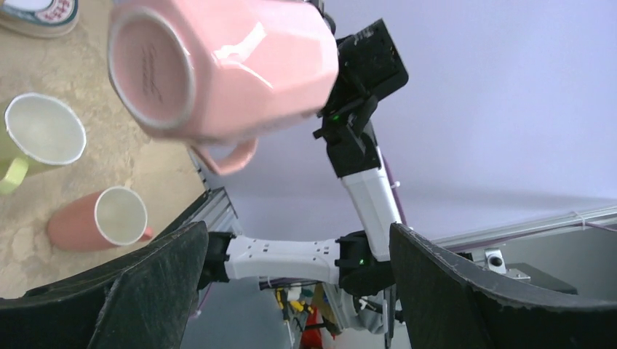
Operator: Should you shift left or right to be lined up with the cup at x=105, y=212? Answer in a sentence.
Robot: In this image, the cup at x=105, y=212 sits on the gripper's left.
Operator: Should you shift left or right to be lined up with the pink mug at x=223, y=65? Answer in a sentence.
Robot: In this image, the pink mug at x=223, y=65 sits on the gripper's left.
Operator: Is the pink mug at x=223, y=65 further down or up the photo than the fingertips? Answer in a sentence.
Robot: In the photo, the pink mug at x=223, y=65 appears further up.
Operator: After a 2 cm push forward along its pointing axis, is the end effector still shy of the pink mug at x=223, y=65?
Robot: Yes
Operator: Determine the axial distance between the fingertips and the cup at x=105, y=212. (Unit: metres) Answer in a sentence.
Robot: Depth-wise, along the approach, the cup at x=105, y=212 lies in front of the fingers by 0.186 m.
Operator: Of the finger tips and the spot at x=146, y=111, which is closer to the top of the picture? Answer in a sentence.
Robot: The spot at x=146, y=111 is nearer the top of the picture than the finger tips.
